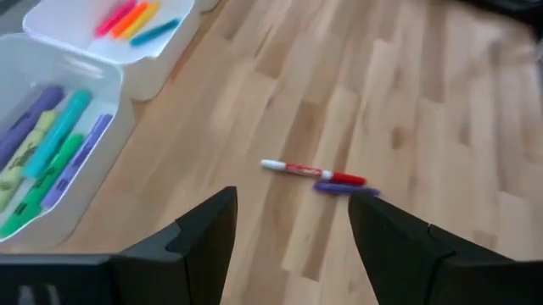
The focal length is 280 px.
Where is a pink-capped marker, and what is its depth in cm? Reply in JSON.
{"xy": [336, 177], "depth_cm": 35.3}
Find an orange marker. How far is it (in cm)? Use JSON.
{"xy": [117, 30], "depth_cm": 40.2}
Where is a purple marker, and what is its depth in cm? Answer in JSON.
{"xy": [52, 97], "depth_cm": 32.9}
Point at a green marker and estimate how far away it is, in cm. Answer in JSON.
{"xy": [27, 211], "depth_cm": 27.3}
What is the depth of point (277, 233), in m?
0.318
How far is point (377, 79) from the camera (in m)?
0.447
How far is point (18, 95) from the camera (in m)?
0.314
